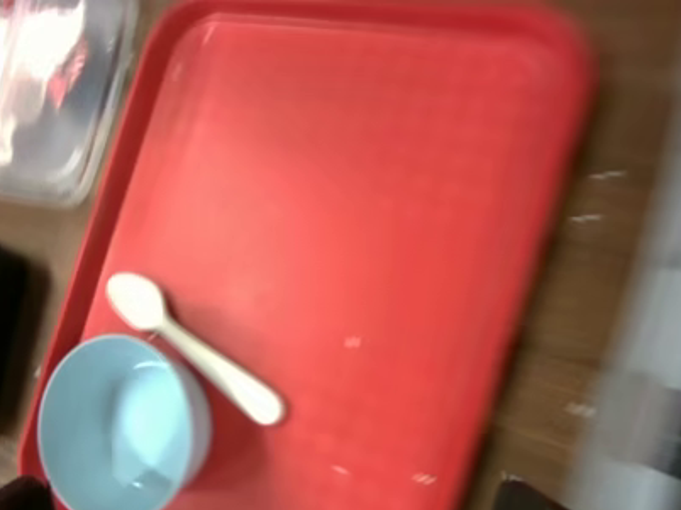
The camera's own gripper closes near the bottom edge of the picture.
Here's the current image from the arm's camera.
Check whether the light blue bowl seen at column 126, row 412 sits less than 15 cm away from the jaw tips. Reply YES or NO. -> NO
Whether the white spoon seen at column 136, row 299 is to the gripper's right. Reply YES or NO. -> NO
distance from camera to the white spoon seen at column 136, row 299, in cm? Reply in plain English. -> The white spoon seen at column 136, row 299 appears at a camera distance of 39.2 cm.
